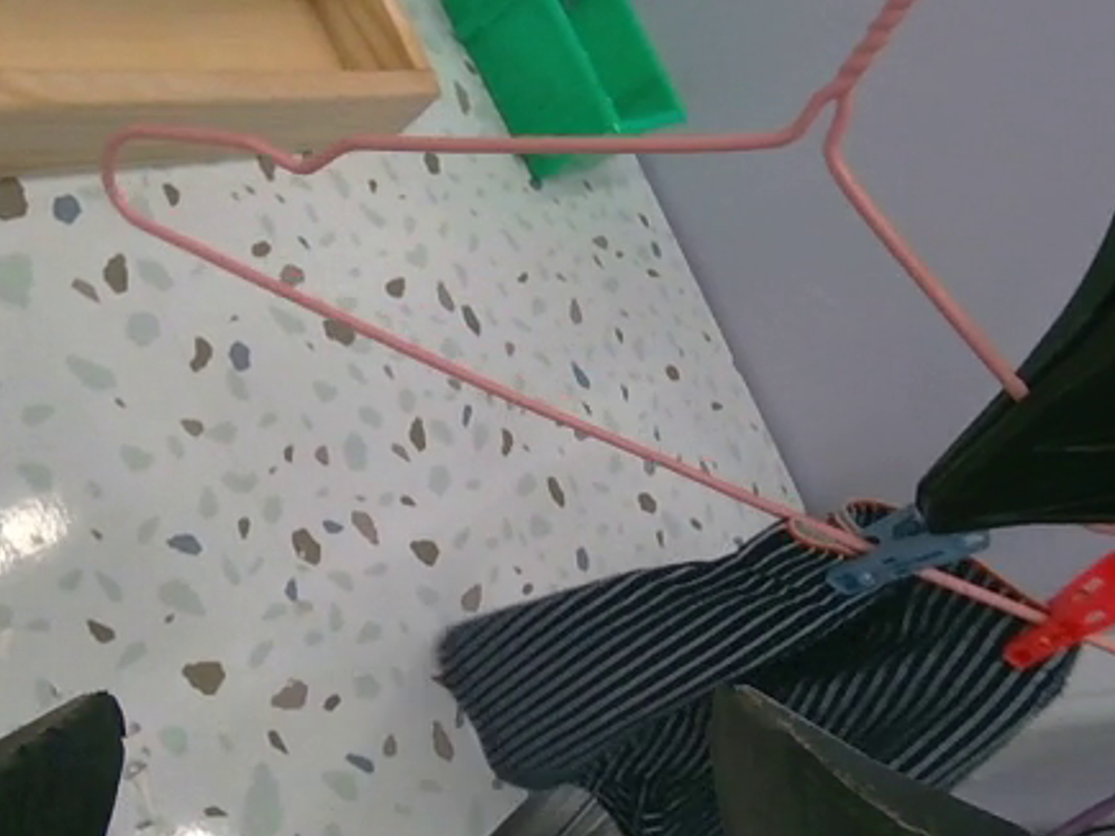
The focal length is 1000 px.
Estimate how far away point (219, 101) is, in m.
0.46
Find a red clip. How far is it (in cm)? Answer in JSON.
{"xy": [1103, 598], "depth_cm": 30.6}
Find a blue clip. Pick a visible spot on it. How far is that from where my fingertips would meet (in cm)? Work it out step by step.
Where the fingertips would meet: at (417, 697), depth ≈ 14.8 cm
Blue clip: at (908, 547), depth ≈ 32.5 cm
Ahead = object depth - fingertip depth = 32.5 - 14.8 = 17.7 cm
Right of the fingertips ≈ 15.0 cm
Down from the fingertips ≈ -1.9 cm
Straight-line distance = √(ahead² + right² + down²) = √(17.7² + 15.0² + (-1.9)²) = 23.3 cm
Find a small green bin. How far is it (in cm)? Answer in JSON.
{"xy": [544, 21], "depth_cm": 67.1}
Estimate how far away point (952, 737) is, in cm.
35.5
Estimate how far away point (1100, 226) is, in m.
0.69
